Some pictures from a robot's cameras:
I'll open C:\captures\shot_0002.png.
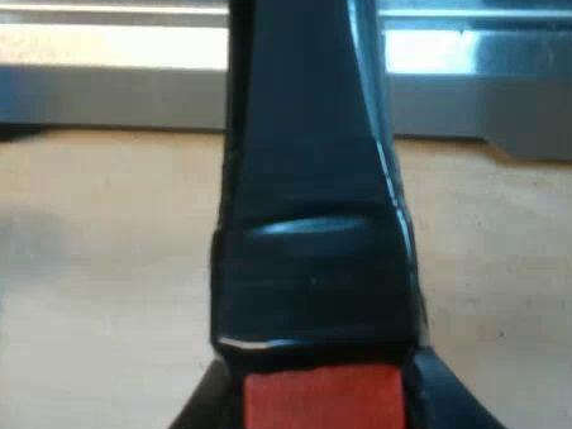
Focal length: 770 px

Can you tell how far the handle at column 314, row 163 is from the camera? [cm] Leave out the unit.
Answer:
9.5
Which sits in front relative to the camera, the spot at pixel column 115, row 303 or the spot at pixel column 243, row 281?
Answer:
spot at pixel column 243, row 281
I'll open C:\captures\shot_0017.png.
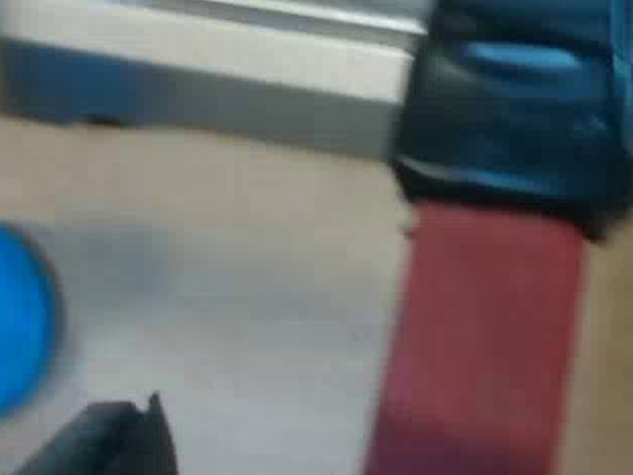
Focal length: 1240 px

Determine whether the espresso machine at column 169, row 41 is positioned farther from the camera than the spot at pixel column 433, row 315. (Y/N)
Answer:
Y.
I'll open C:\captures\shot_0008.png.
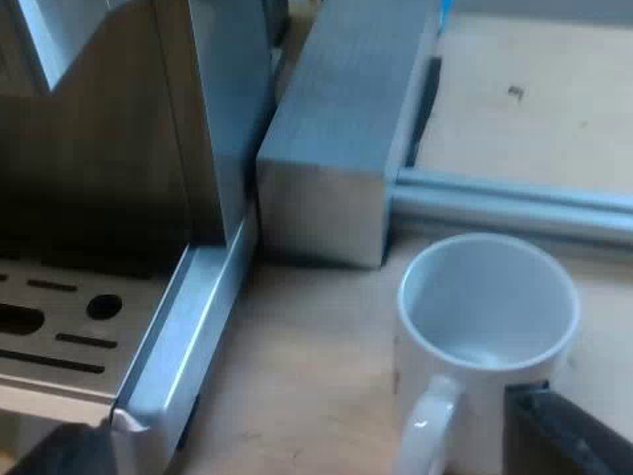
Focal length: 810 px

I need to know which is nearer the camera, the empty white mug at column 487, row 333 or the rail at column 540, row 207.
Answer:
empty white mug
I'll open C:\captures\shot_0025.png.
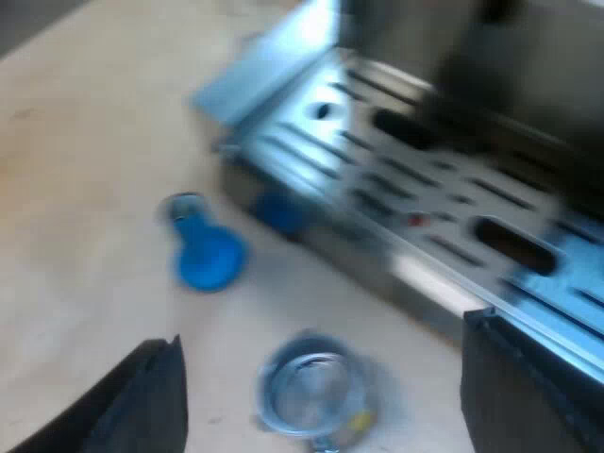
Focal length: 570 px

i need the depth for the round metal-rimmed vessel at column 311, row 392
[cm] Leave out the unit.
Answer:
33.5
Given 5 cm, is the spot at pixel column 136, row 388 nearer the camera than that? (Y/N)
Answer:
N.
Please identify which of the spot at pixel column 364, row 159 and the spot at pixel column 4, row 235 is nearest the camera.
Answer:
spot at pixel column 364, row 159
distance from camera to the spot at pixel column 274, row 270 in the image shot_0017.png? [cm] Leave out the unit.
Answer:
30.4
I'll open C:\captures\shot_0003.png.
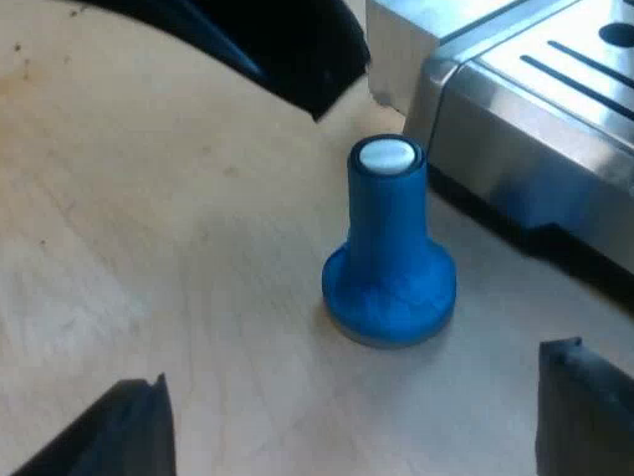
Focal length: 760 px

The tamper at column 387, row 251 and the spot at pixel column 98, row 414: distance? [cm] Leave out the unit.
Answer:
16.7
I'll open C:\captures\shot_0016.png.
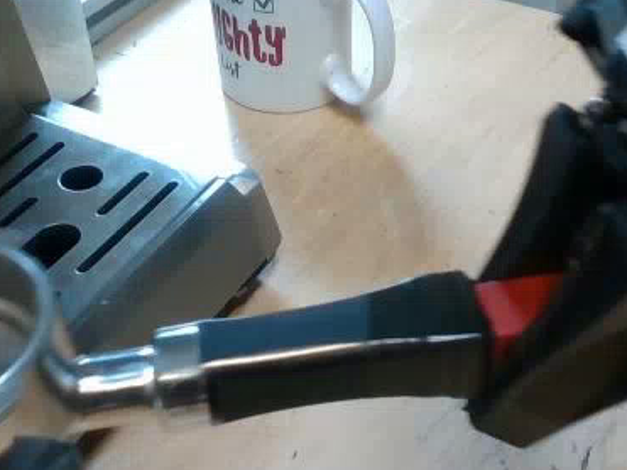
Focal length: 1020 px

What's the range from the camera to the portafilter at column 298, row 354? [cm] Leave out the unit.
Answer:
24.6
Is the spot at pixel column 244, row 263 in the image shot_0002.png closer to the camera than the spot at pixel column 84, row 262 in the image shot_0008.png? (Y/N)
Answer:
Y.
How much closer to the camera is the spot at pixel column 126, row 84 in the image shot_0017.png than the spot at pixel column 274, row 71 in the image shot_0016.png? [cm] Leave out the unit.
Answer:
30.5
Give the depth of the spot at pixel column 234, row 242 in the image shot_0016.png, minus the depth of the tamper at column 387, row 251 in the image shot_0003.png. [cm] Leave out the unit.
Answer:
20.1
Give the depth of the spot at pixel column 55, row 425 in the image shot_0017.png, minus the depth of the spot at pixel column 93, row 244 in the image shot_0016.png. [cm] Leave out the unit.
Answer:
-11.8
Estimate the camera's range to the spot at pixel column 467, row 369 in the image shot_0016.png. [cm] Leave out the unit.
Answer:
25.2
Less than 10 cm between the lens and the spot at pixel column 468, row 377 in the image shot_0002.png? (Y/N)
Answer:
N.
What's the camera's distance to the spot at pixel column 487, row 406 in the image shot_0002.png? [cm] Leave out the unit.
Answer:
22.6
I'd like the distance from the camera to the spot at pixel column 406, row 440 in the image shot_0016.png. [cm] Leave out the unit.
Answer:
41.5
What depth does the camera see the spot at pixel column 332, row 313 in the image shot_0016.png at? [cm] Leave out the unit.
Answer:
25.5
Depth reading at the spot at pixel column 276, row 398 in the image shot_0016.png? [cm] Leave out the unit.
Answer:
25.0
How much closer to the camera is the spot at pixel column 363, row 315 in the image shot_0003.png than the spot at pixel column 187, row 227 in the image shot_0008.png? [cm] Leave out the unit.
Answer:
19.2
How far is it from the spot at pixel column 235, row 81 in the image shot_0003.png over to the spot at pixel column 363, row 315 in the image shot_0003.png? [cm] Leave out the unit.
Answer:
18.6
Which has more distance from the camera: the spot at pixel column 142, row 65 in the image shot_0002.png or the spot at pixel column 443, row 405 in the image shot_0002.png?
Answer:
spot at pixel column 142, row 65 in the image shot_0002.png
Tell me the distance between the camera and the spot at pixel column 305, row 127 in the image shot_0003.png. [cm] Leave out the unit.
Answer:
37.3
